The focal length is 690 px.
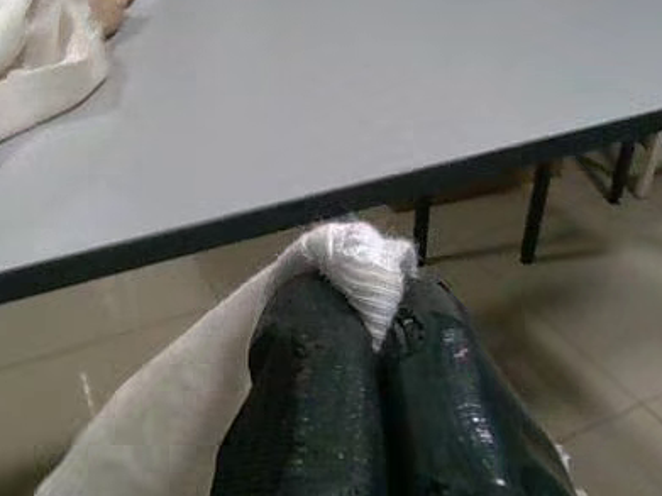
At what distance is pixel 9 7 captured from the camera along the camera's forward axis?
38.5 centimetres

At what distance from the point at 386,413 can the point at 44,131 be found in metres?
0.34

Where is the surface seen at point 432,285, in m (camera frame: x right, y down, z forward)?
(0.012, 0.004, 0.082)

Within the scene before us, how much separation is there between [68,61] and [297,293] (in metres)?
0.36

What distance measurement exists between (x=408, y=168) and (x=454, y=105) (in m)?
0.09

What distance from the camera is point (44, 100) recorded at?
37.5cm

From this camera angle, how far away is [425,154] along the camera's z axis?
34.2 centimetres

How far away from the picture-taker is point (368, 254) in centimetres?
8.1

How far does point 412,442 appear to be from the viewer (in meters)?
0.06

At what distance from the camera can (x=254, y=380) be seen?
0.234ft

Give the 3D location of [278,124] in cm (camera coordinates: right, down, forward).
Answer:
(-2.8, -6.5, 37.2)

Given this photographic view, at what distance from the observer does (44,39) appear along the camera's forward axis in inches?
15.70

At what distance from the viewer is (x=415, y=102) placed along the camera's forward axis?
40.2 cm

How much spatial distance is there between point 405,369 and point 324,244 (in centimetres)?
2.1

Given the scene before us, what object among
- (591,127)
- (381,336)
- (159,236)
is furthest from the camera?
(591,127)

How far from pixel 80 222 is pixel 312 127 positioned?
137 millimetres

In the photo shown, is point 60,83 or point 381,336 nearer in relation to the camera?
point 381,336

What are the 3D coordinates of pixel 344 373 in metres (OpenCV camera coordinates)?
(0.001, 0.012, 0.067)

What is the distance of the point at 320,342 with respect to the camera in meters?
0.07

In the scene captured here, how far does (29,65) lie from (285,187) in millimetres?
184

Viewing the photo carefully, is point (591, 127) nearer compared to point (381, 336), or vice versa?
point (381, 336)

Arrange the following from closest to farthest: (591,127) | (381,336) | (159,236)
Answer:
(381,336) → (159,236) → (591,127)
